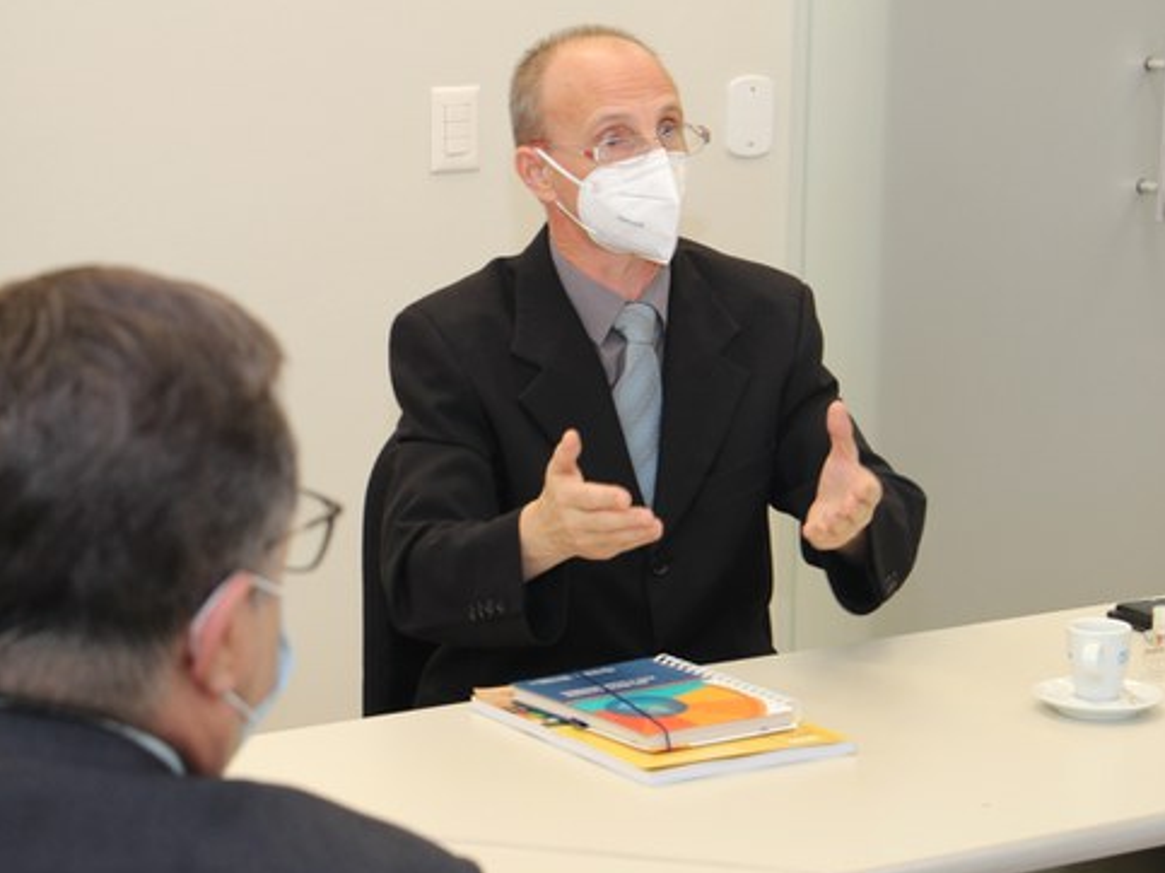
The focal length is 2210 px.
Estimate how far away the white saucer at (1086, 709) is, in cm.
230.9
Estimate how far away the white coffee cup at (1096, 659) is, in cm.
231.1
